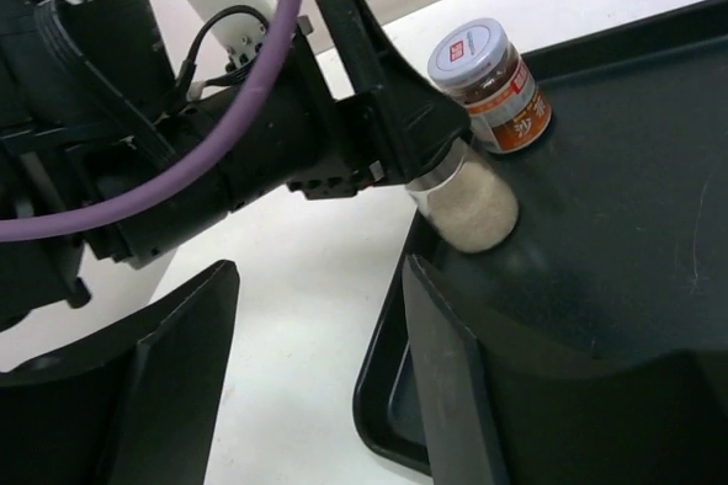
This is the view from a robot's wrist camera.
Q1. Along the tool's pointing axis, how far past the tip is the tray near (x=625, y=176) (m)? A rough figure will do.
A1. Around 0.14 meters to go.

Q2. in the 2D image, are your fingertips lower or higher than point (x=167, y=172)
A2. The fingertips are lower in the 2D image.

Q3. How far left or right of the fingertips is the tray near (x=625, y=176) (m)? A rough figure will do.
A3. Something like 0.20 meters right.

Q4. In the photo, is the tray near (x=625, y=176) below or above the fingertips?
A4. In the photo, the tray near (x=625, y=176) is above the fingertips.

